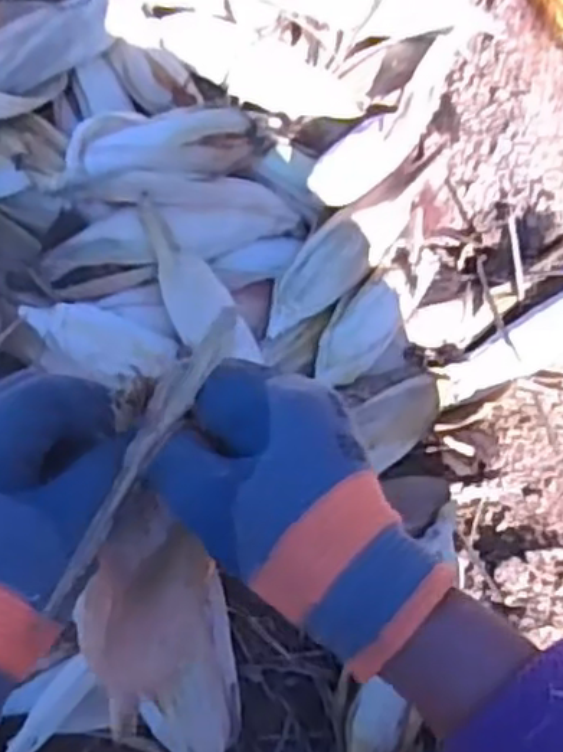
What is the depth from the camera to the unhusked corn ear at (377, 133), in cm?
88.1
